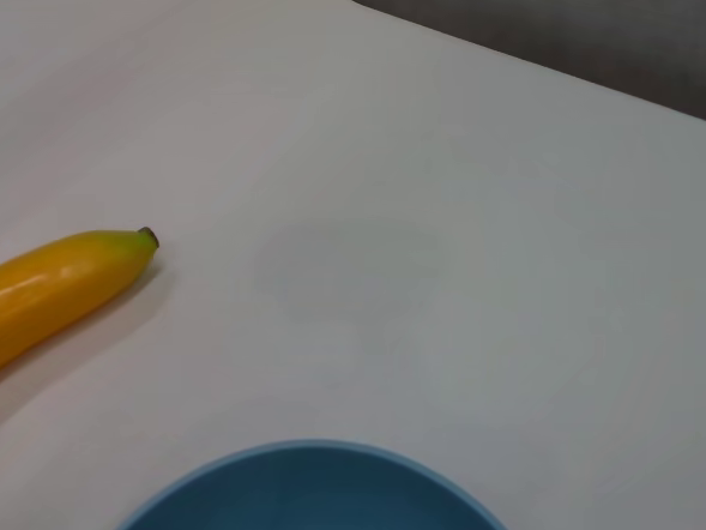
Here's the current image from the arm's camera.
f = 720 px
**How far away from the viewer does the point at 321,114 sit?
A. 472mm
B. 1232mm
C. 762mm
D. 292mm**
A.

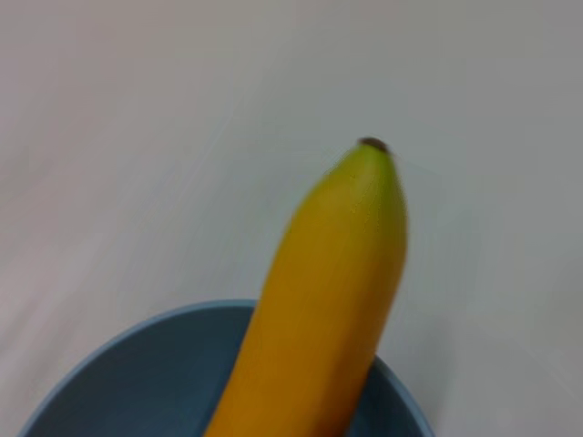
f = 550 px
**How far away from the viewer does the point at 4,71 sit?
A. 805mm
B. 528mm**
B.

